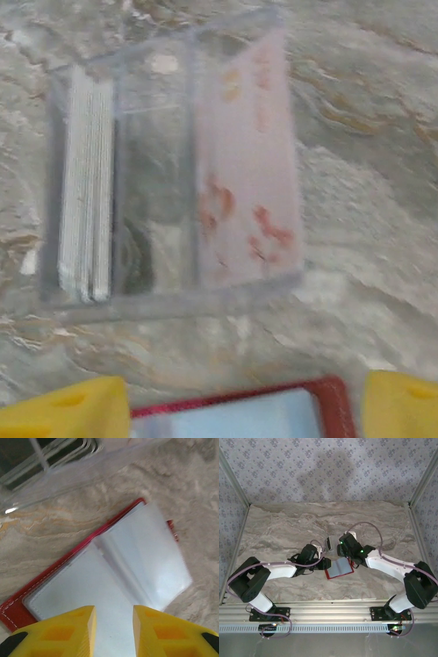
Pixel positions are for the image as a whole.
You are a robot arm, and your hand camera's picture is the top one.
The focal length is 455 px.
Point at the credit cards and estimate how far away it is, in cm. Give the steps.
Location: (86, 194)
Edges: (83, 301), (89, 77)
Size in the image = sqrt((89 - 83)^2 + (301 - 77)^2) = 224 px
Physical size ≈ 8.7 cm
Distance from the camera = focal length * physical size / size in the image = 455 * 8.7 / 224 = 17.7 cm
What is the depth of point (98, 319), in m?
0.210
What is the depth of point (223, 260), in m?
0.162
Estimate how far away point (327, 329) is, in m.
0.194
